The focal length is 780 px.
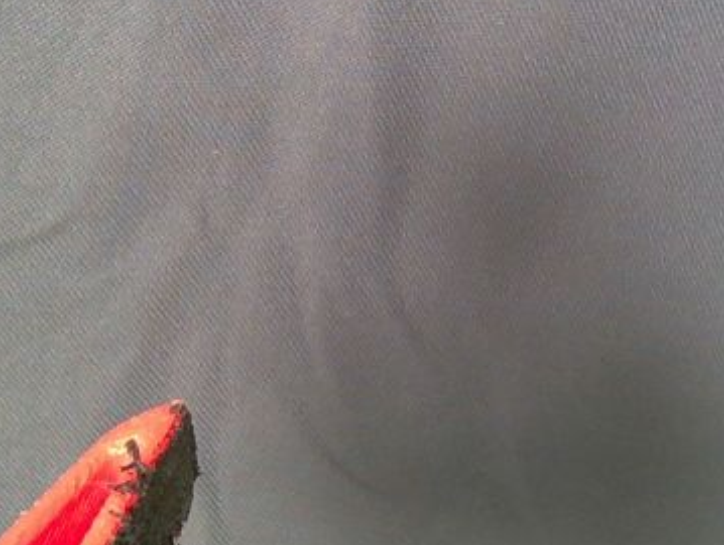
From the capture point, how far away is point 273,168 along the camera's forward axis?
167mm

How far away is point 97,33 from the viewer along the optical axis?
0.155 metres

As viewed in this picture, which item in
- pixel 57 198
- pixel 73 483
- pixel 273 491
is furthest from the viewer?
pixel 273 491

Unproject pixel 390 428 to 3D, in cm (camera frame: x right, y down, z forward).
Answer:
(0.7, 3.8, 19.0)

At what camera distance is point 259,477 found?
19.1 centimetres

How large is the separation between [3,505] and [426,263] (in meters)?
0.114

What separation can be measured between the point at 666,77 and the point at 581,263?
0.046 meters

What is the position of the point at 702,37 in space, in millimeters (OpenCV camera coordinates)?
(75, -52, 165)

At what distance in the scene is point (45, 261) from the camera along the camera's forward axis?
0.555ft

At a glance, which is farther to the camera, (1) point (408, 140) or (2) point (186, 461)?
(1) point (408, 140)

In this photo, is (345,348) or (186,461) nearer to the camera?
(186,461)

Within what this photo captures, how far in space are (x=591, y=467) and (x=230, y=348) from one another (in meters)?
0.097

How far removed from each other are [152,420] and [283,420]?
100 mm

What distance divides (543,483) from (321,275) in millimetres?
81

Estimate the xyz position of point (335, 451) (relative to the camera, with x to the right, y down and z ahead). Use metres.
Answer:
(-0.006, 0.043, 0.191)

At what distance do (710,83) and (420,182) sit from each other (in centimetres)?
6.9

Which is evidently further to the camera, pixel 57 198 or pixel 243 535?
pixel 243 535

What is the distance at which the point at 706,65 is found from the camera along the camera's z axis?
0.167 m

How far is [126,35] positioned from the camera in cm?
15.6

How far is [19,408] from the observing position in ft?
0.589

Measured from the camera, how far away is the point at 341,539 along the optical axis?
0.653ft

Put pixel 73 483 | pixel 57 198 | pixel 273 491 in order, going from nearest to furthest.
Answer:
1. pixel 73 483
2. pixel 57 198
3. pixel 273 491

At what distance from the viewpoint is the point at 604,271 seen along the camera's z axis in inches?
7.14
